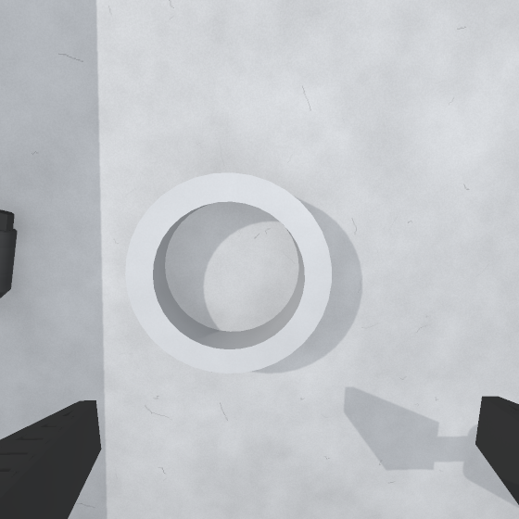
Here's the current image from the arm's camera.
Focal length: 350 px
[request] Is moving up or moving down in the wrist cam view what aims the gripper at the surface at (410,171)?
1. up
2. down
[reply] 1.
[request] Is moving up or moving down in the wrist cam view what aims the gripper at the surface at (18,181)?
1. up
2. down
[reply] 1.
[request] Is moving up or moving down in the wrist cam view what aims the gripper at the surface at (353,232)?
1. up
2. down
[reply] 1.
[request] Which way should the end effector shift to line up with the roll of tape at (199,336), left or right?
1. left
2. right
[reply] 1.
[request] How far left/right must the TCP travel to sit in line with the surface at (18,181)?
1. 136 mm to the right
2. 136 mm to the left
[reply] 2.
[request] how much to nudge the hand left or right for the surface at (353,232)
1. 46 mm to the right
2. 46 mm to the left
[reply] 1.
